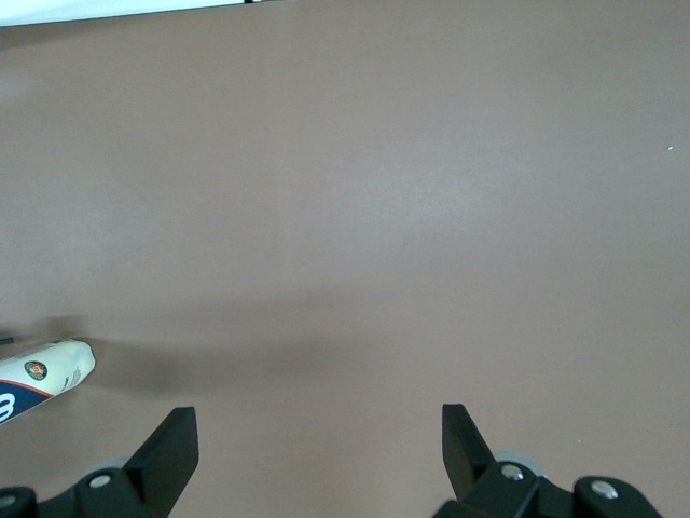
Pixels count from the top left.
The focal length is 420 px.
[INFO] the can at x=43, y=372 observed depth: 53.0 cm
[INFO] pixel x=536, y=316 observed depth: 62.9 cm
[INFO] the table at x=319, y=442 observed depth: 64.9 cm
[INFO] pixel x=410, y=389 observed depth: 64.0 cm
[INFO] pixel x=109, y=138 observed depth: 63.3 cm
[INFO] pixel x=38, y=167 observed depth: 63.8 cm
